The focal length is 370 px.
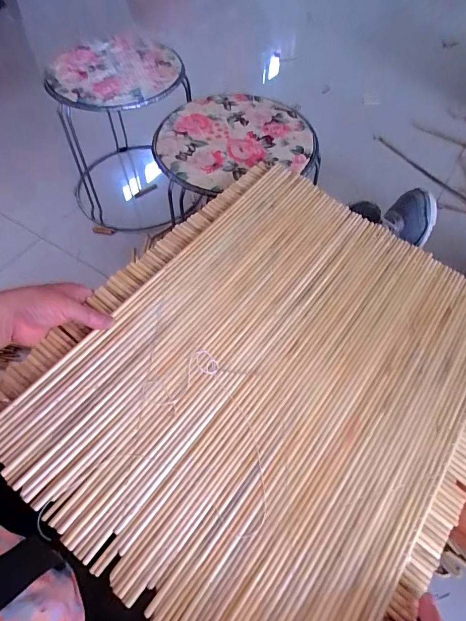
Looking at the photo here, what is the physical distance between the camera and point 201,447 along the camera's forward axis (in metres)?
0.399

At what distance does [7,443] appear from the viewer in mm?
378

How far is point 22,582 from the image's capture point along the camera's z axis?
0.874ft

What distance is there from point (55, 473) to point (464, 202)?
3.811 ft

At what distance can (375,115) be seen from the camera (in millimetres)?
1339

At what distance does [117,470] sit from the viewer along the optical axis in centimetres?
37.9

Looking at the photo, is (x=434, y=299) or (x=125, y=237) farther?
(x=125, y=237)

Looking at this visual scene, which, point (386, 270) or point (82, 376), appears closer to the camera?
point (82, 376)

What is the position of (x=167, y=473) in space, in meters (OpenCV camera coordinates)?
(-0.068, 0.168, 0.384)

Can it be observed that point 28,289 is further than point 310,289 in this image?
No

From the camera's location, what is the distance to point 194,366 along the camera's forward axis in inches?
17.16

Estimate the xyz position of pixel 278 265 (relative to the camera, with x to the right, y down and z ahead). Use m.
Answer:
(0.064, -0.064, 0.523)

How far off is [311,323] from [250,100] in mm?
497

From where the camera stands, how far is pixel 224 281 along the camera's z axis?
1.659 ft

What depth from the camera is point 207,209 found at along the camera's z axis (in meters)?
0.547

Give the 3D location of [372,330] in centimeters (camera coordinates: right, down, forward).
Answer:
(18.5, 2.7, 49.0)

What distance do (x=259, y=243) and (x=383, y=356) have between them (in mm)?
227

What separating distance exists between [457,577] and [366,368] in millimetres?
401

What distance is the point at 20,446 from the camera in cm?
37.9

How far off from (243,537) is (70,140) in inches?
33.13

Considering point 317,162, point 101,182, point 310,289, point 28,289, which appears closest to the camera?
point 28,289

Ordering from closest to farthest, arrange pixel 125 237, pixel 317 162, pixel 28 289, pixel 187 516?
pixel 187 516, pixel 28 289, pixel 317 162, pixel 125 237

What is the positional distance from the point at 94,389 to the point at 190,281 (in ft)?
0.587
